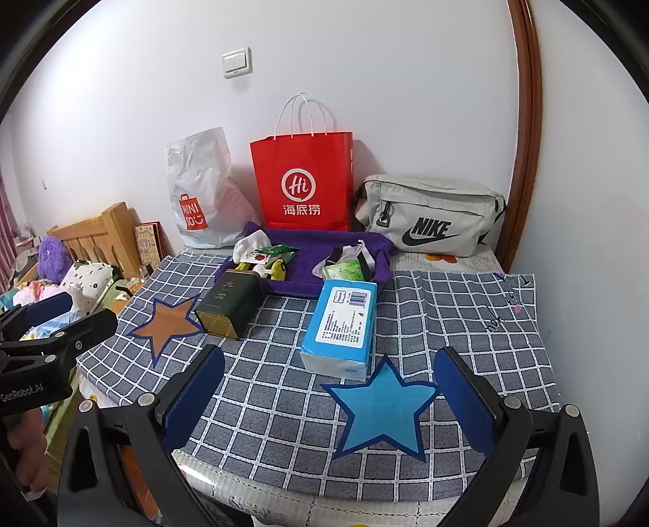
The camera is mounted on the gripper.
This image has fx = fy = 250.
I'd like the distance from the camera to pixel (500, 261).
67.5 centimetres
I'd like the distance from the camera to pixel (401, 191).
53.9 centimetres
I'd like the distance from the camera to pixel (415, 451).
23.8 centimetres
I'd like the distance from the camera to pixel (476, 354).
34.4 centimetres
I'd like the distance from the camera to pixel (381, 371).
34.5 centimetres
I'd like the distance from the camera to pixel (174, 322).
43.4 centimetres
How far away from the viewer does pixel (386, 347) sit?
37.9 centimetres
